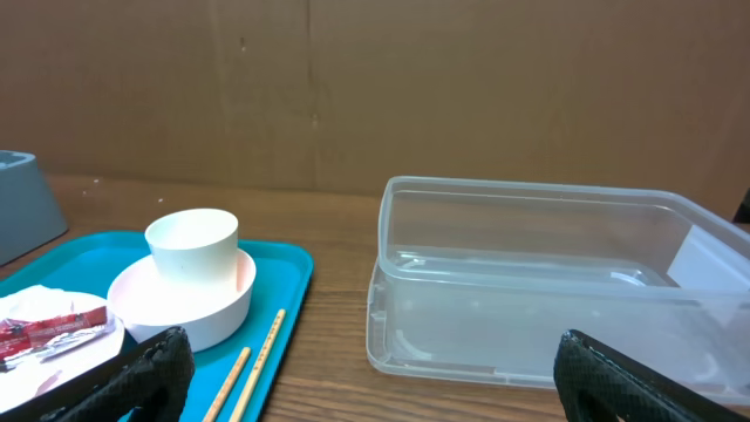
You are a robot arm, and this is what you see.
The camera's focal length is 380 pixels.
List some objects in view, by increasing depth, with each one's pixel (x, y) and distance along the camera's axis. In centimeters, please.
1. clear plastic bin: [472, 280]; 26.2 cm
2. crumpled white napkin: [18, 386]; 27.8 cm
3. white plate: [27, 381]; 28.1 cm
4. wooden chopstick: [245, 396]; 28.1 cm
5. red snack wrapper: [19, 342]; 28.9 cm
6. white cup: [195, 251]; 30.6 cm
7. wooden chopstick: [244, 355]; 31.6 cm
8. white bowl: [147, 306]; 32.0 cm
9. blue tray: [90, 263]; 43.7 cm
10. gray plastic container: [31, 217]; 45.8 cm

